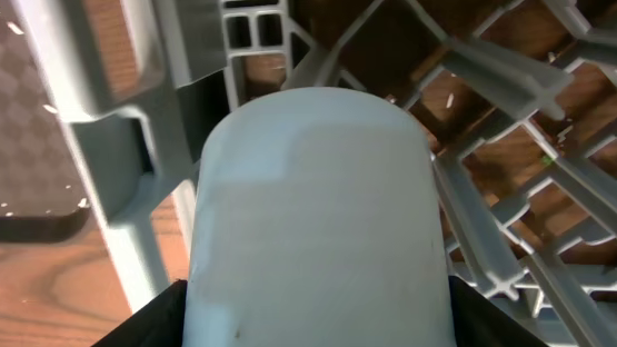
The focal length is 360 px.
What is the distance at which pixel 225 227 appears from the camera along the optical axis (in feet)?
0.267

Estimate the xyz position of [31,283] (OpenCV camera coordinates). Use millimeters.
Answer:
(-206, 82, 265)

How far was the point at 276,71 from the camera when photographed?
17.0cm

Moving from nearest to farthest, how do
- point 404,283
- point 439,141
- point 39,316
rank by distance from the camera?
1. point 404,283
2. point 439,141
3. point 39,316

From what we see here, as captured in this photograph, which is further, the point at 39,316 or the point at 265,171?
the point at 39,316

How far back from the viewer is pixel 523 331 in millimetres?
67

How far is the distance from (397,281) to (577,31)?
0.442ft

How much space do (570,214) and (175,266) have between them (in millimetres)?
234

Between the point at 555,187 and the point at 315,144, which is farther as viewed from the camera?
the point at 555,187

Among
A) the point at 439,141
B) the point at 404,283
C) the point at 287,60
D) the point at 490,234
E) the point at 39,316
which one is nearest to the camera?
the point at 404,283

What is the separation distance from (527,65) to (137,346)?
4.20 inches

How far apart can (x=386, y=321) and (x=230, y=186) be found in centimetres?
4.5

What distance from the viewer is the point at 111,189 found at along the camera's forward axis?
0.324 feet

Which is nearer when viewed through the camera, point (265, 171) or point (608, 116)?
point (265, 171)

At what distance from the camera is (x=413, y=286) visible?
0.077 metres

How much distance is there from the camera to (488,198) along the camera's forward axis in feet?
0.621

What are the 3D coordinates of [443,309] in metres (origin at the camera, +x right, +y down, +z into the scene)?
(0.030, 0.031, 0.080)

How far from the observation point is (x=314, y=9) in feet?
0.513

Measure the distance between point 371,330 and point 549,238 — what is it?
0.167 metres

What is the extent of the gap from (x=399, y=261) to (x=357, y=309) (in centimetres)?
1.4

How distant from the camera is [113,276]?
25.2cm

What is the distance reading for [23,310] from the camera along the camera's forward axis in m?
0.281

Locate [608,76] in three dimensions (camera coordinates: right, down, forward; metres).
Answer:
(0.128, -0.042, 0.153)
